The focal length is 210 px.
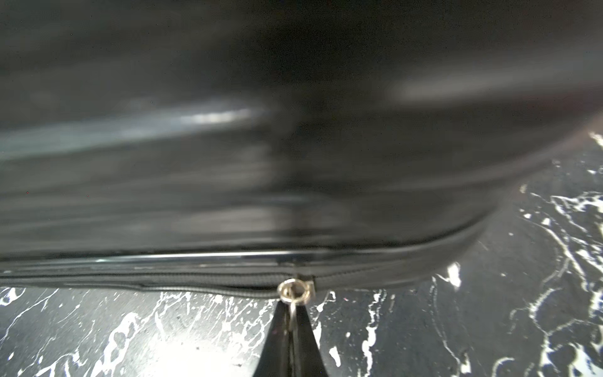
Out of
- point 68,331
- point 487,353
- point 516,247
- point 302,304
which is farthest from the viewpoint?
point 68,331

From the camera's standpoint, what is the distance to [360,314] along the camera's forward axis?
168 millimetres

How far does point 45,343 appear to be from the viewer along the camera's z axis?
0.664 feet

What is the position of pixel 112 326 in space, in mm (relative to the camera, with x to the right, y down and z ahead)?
(-170, 119, 198)

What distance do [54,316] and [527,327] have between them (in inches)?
16.23

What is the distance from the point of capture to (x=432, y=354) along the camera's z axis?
0.150 metres

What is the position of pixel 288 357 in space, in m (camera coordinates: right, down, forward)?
(-0.002, 0.047, 0.064)

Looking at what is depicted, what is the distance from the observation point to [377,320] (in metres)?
0.164

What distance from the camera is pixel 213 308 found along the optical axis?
0.622 ft

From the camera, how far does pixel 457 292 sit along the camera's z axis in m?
0.163

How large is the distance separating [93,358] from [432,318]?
0.955ft

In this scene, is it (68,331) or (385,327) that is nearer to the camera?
(385,327)

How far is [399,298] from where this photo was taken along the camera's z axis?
0.168m

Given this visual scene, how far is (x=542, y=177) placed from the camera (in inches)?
7.41

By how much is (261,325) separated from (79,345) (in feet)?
0.578

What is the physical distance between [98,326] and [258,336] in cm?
16.0

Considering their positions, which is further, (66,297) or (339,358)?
(66,297)
